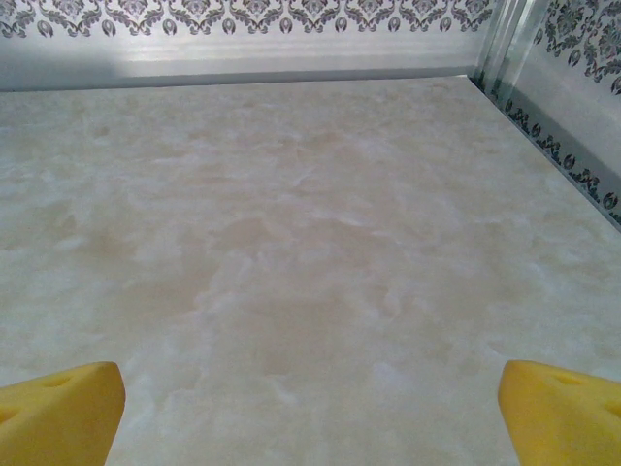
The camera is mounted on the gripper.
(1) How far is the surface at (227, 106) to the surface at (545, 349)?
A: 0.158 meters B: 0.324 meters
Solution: B: 0.324 meters
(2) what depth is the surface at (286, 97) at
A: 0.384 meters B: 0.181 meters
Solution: A: 0.384 meters
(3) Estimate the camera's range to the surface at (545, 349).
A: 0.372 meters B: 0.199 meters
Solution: B: 0.199 meters
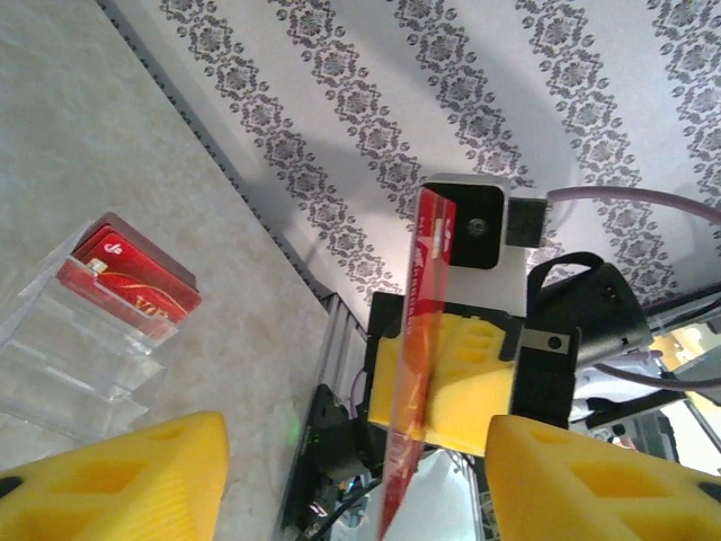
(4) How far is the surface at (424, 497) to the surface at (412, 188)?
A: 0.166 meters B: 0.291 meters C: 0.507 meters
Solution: C: 0.507 meters
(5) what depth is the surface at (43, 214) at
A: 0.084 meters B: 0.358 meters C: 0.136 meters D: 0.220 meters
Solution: B: 0.358 meters
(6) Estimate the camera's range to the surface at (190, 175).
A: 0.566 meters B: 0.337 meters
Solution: A: 0.566 meters
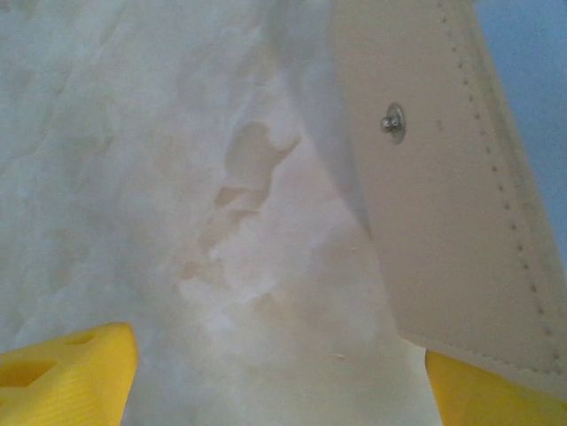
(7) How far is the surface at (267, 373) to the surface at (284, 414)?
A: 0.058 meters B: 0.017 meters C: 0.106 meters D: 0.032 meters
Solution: B: 0.017 meters
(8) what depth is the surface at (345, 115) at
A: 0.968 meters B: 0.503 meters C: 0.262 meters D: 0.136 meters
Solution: D: 0.136 meters
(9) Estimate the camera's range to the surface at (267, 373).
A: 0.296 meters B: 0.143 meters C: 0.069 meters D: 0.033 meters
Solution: B: 0.143 meters
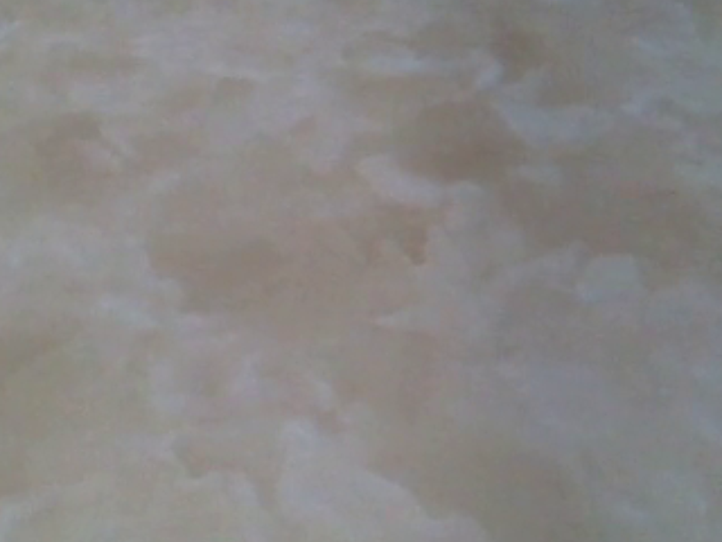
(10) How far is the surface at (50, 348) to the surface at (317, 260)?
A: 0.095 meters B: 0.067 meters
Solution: B: 0.067 meters
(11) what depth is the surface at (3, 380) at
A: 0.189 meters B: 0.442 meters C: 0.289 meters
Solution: A: 0.189 meters
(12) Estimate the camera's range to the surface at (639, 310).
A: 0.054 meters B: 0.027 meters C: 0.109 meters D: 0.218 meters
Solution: D: 0.218 meters
